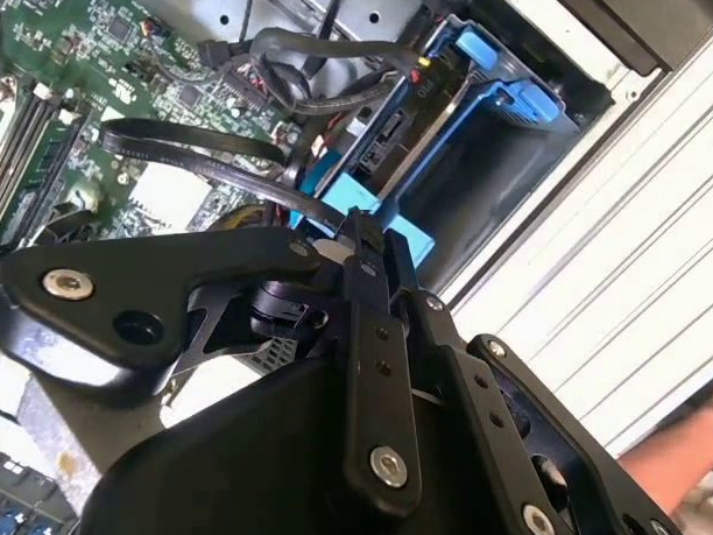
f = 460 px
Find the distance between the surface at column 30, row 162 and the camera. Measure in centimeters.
30.2 centimeters

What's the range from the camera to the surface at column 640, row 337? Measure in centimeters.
38.0 centimeters

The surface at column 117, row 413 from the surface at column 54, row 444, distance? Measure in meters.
0.008 meters

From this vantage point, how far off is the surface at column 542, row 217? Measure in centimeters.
35.0 centimeters

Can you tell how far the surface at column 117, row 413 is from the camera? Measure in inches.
2.6 inches

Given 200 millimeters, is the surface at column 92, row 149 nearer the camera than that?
no

